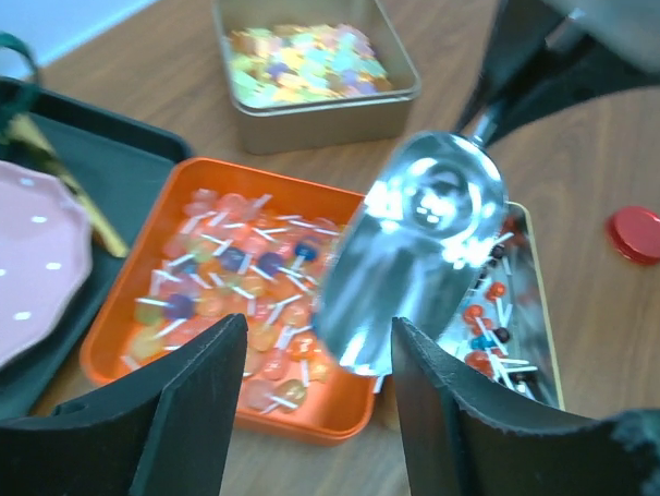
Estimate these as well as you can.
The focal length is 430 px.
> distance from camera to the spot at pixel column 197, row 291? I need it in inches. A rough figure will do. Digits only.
13
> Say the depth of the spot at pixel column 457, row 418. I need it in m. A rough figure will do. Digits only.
0.07
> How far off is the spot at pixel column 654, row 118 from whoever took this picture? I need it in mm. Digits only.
529
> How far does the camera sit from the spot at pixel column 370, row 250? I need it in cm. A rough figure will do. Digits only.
19
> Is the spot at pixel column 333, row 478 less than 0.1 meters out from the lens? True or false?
False.
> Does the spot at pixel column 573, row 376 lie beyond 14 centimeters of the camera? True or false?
True.
